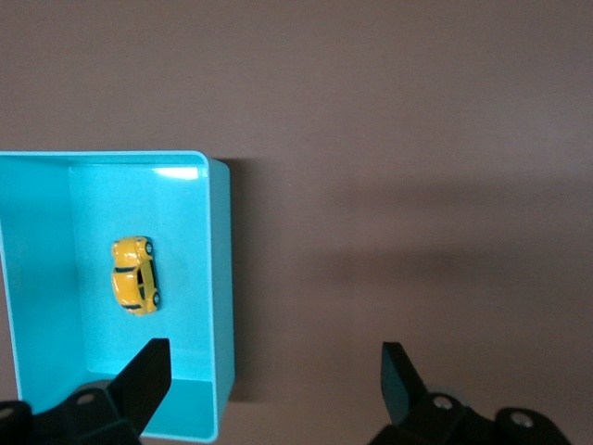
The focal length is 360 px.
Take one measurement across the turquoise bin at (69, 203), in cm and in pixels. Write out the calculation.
True span: about 24.8 cm
Opposite edges: (7, 297), (231, 296)
Span in the image = sqrt((231 - 7)^2 + (297 - 296)^2) = 224 px
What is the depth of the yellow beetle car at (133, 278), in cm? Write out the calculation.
True span: about 10.2 cm
Opposite edges: (128, 238), (139, 315)
Span in the image = sqrt((139 - 128)^2 + (315 - 238)^2) = 78 px
Depth = focal length * true span / span in the image = 360 * 10.2 / 78 = 47.1 cm
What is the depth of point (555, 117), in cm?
40.2
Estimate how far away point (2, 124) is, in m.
0.473
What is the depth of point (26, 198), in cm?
41.7
